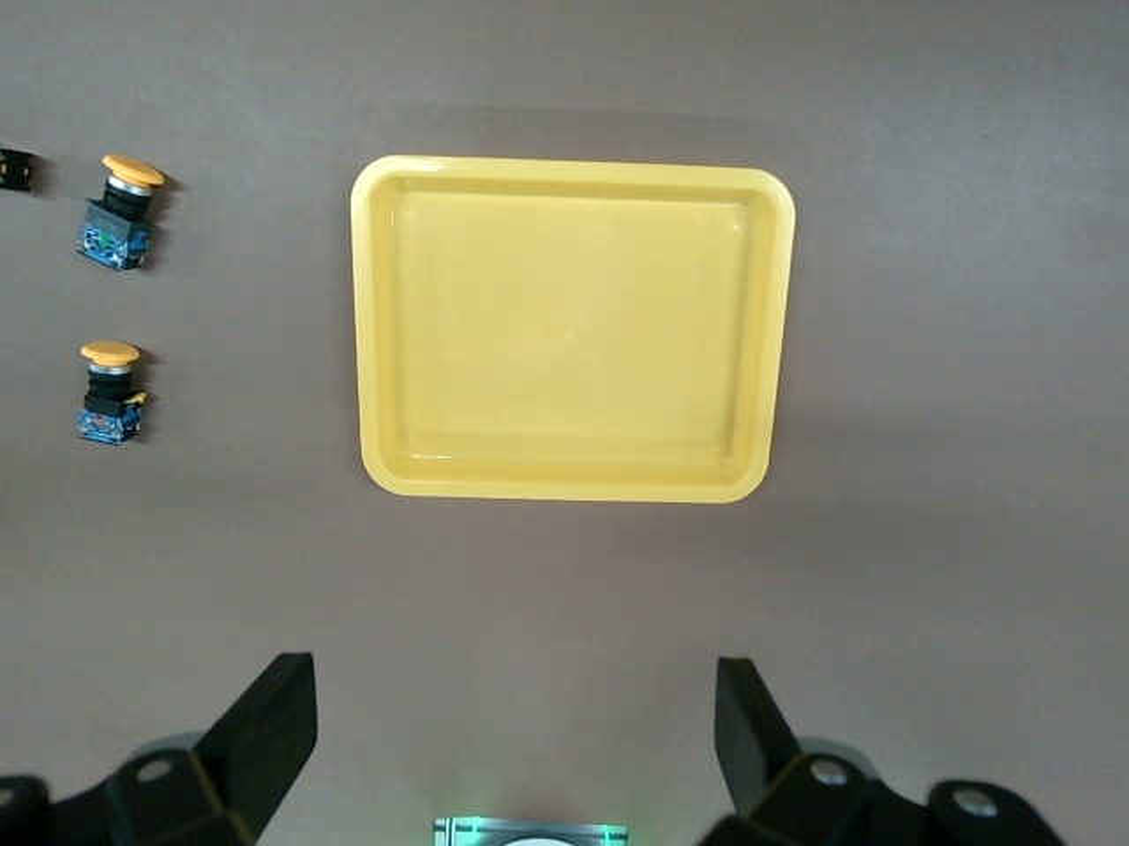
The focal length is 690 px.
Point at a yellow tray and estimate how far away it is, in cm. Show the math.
Pixel: (574, 325)
Edges: (355, 324), (781, 336)
Span in pixels = √((781 - 355)² + (336 - 324)²) = 426 px
True span ≈ 33.2 cm
Distance from the camera = focal length · true span / span in pixels = 690 · 33.2 / 426 = 53.8 cm
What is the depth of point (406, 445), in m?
0.583
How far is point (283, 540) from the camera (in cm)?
60.2
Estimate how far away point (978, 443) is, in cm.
58.5
